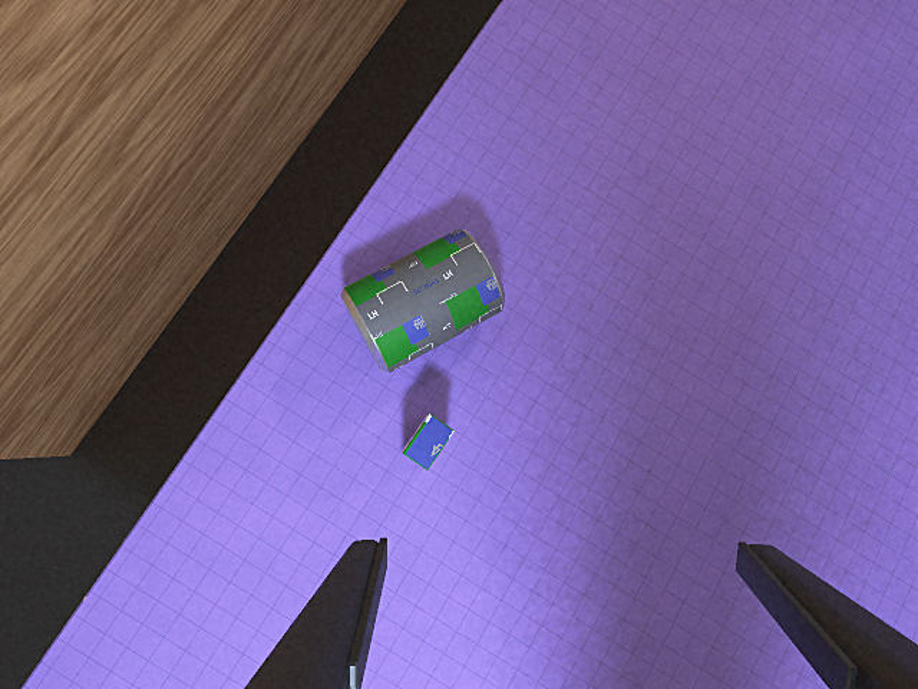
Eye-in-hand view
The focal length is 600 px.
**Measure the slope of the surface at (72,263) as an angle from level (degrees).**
About 90 deg

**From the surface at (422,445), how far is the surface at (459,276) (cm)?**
About 12 centimetres

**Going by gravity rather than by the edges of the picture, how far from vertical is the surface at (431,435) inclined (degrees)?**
About 90 deg

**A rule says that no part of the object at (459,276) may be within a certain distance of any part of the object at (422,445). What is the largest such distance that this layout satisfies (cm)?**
About 4 centimetres

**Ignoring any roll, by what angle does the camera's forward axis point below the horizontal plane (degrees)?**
About 79 deg

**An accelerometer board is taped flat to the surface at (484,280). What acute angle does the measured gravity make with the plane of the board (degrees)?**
About 67 deg

